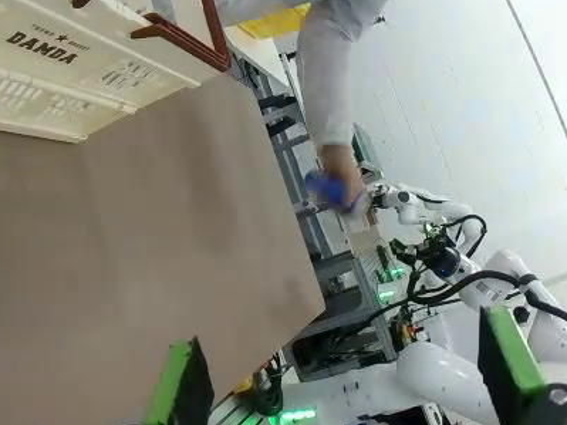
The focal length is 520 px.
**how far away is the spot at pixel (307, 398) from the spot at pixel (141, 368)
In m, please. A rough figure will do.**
about 0.63 meters

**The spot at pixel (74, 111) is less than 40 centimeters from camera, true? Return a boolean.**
false

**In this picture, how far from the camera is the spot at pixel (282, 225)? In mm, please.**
about 1167 millimeters

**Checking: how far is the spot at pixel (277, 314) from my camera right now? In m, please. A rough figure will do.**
about 0.96 meters

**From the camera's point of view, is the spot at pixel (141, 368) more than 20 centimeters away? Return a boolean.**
true

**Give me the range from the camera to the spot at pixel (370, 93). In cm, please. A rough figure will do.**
about 457 centimeters

